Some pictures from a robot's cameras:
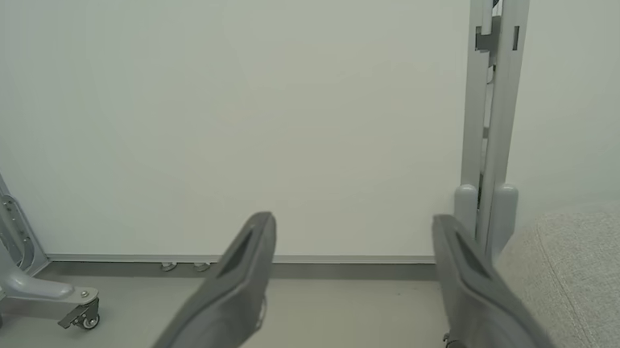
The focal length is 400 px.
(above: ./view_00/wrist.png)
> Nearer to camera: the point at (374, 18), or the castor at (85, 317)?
The point at (374, 18).
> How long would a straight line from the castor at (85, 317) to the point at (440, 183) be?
About 80.2 centimeters.
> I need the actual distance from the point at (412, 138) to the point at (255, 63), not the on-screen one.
About 30.9 centimeters.
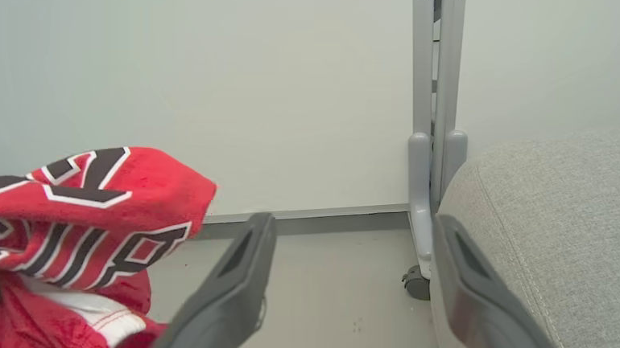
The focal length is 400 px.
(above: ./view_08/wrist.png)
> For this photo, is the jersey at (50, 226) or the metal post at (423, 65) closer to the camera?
The jersey.
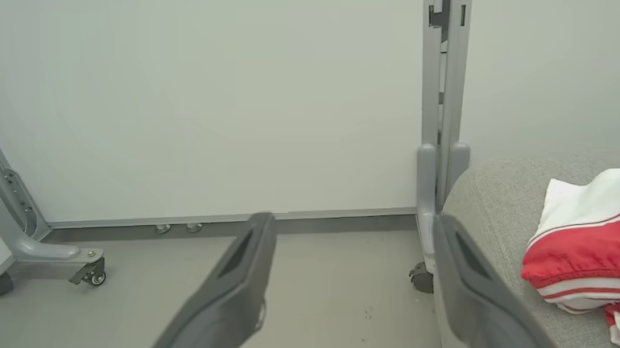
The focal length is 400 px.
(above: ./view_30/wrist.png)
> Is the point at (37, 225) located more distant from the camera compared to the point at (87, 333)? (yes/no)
Yes.
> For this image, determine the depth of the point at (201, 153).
About 94.7 centimeters.
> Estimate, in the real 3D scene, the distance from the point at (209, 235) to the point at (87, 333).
About 38.5 centimeters.
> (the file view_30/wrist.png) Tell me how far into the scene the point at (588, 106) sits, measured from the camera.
About 77.8 centimeters.
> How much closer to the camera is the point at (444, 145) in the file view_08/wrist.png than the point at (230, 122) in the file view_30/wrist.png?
12.8 centimeters.
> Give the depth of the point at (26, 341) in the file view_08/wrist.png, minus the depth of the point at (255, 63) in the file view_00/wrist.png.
-53.3 centimeters.
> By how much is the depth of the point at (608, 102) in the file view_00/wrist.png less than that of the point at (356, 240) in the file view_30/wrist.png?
38.3 centimeters.
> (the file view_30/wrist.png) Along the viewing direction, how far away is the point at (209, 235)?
About 111.5 centimeters.
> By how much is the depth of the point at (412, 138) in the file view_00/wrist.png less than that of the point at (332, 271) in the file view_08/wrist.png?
11.1 centimeters.
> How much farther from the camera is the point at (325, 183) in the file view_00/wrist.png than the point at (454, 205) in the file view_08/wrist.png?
33.9 centimeters.
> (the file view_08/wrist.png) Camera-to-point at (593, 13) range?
About 64.1 centimeters.
